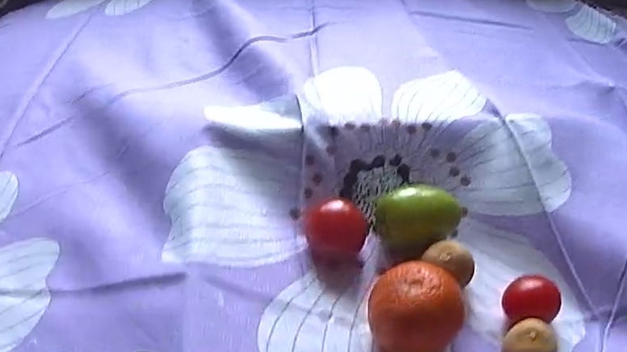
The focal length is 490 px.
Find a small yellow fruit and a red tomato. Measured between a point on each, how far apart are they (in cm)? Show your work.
Small yellow fruit: at (455, 256), depth ≈ 23.0 cm
Red tomato: at (531, 297), depth ≈ 21.9 cm
Offset across the image ≈ 4.0 cm
Depth offset = 23.0 - 21.9 = 1.1 cm
Distance = √(offset across the image² + depth offset²) = √(4.0² + 1.1²) = 4.1 cm
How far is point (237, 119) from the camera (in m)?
0.277
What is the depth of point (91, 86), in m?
0.326
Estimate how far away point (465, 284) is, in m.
0.234
